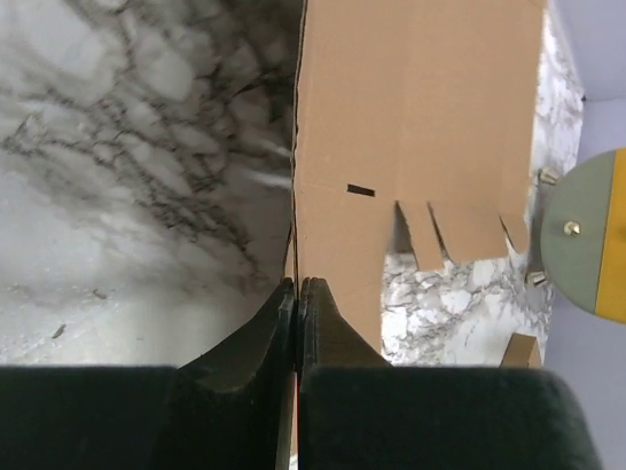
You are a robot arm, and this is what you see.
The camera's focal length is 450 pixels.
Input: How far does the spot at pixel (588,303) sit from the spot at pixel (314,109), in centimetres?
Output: ~51.4 centimetres
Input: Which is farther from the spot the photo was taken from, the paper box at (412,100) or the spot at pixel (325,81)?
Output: the paper box at (412,100)
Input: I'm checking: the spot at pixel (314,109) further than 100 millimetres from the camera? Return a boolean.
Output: true
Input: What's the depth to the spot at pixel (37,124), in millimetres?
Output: ~164 millimetres
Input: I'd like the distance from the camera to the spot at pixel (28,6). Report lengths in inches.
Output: ~6.2 inches
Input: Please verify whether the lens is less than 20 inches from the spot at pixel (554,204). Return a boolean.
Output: false
